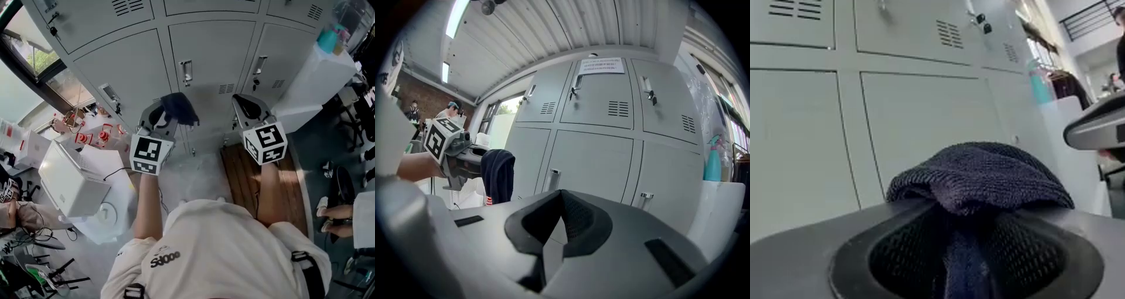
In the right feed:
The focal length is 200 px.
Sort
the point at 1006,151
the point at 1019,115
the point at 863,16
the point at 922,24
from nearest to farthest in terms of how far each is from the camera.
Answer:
the point at 1006,151 < the point at 863,16 < the point at 922,24 < the point at 1019,115

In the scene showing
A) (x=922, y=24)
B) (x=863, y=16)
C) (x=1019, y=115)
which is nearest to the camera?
(x=863, y=16)

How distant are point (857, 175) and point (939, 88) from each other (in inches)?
7.73

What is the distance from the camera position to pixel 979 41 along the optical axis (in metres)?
0.449

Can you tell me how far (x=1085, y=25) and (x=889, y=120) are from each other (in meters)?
6.288

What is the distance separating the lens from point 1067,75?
2017 mm

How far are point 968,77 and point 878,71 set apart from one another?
0.204 m

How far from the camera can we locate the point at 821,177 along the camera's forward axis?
0.678 feet

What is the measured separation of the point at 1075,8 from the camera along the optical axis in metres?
3.790

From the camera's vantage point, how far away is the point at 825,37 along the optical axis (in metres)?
0.214

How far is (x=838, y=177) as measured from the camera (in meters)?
0.218

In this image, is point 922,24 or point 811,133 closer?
point 811,133

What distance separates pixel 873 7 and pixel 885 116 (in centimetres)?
18.5

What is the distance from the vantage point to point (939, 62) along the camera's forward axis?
0.345 m

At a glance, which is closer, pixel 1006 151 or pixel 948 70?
pixel 1006 151

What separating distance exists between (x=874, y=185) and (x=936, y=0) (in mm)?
401

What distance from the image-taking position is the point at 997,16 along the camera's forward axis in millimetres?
562

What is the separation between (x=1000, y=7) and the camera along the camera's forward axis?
600mm

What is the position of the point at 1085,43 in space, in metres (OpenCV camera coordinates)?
(4.052, -2.665, 4.018)

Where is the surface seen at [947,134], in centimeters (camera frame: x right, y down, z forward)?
(1.6, -2.4, 33.3)

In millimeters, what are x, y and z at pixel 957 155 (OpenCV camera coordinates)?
(11, 4, 109)

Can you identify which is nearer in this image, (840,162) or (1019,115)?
(840,162)

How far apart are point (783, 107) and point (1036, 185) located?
237 mm
